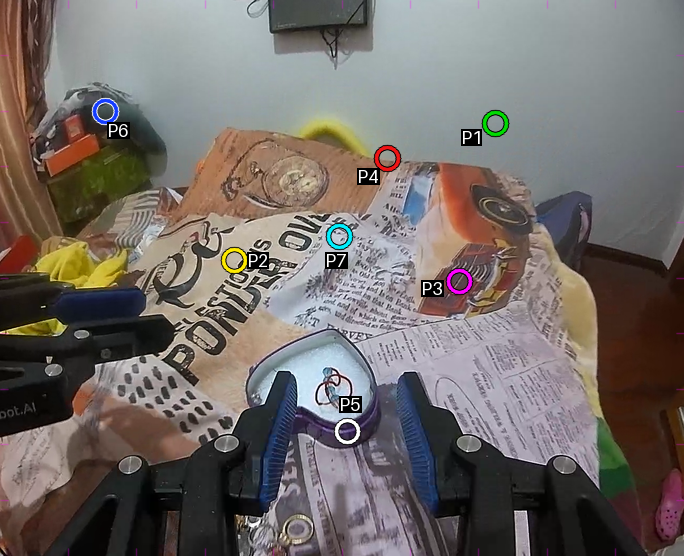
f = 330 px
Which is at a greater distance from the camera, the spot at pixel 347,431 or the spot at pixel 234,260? the spot at pixel 234,260
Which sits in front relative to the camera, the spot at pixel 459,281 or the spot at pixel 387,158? the spot at pixel 459,281
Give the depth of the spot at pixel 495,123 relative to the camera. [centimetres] 118.2 cm
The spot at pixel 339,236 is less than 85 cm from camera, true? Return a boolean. true
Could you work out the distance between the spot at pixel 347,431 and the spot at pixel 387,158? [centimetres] 136.1 cm
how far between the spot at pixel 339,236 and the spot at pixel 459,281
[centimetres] 15.8 cm
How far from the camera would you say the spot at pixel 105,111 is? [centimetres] 112.0 cm
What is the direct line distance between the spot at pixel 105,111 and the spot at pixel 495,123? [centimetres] 180.1 cm
